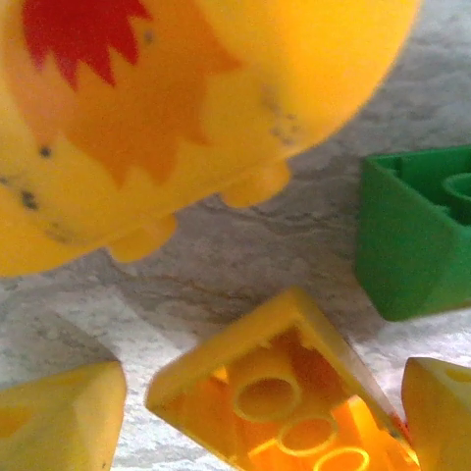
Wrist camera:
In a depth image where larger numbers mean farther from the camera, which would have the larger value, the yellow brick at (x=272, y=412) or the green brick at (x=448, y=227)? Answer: The yellow brick.
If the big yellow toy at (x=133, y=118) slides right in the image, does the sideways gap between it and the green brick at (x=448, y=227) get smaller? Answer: Yes.
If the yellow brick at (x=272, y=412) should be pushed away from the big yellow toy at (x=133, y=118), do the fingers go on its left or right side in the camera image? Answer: Left.
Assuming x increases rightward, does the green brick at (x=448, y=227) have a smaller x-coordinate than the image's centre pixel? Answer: No.
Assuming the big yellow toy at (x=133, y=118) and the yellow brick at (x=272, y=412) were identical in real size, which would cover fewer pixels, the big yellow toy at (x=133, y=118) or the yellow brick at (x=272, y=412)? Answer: The yellow brick.
